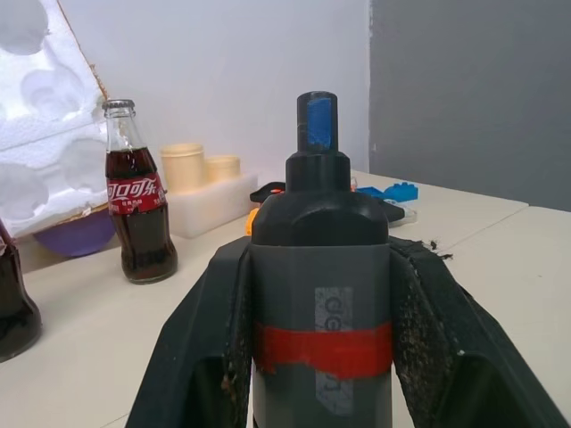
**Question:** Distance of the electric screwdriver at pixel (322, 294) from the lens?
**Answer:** ~3.0 inches

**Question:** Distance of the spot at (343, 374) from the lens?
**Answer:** ~3.0 inches

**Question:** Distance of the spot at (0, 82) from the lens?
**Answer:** ~15.2 inches

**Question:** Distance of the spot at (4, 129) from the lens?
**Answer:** ~15.0 inches

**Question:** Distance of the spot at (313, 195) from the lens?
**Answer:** ~3.1 inches

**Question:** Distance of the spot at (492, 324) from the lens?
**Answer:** ~2.5 inches

